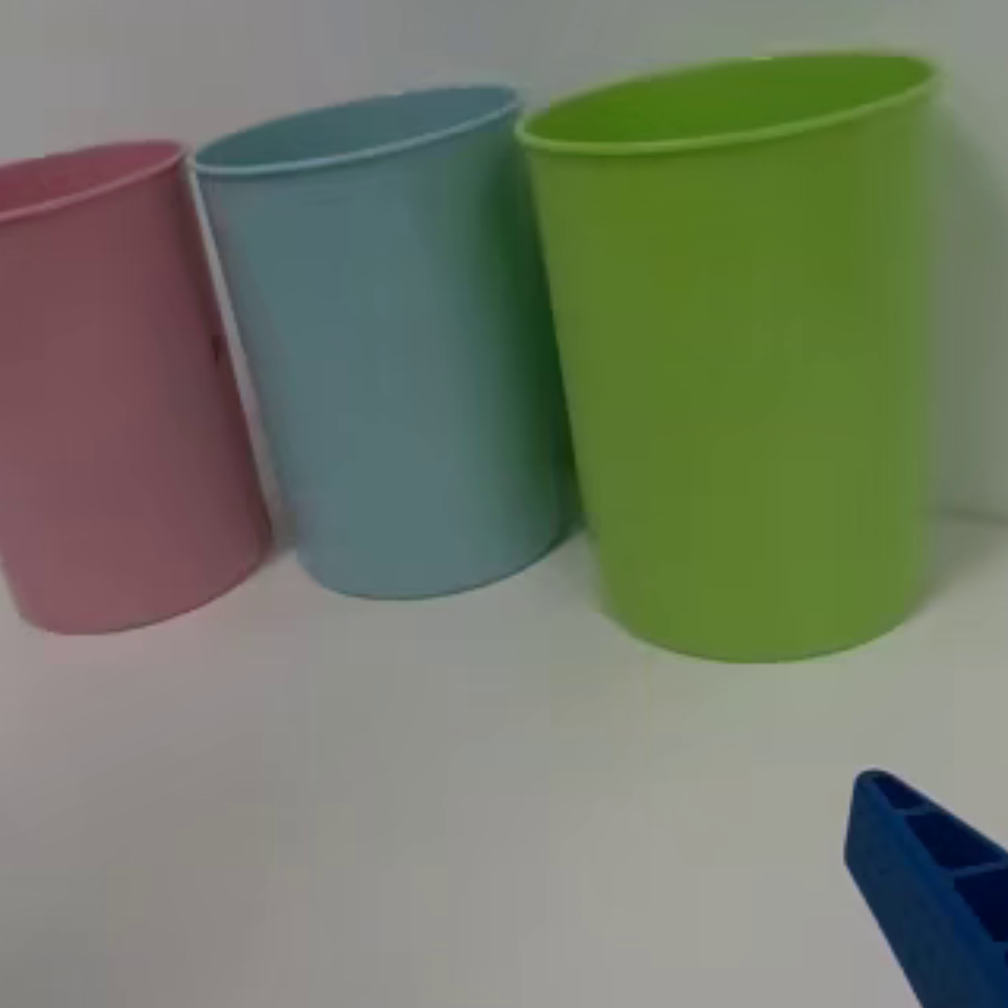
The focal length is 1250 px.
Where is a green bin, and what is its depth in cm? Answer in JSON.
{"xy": [747, 352], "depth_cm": 44.3}
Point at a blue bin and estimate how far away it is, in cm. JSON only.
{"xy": [399, 339], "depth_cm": 54.0}
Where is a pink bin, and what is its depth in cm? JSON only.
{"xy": [83, 383], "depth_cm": 59.6}
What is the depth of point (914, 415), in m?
0.47
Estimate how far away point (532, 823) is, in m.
0.46
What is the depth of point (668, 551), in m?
0.51
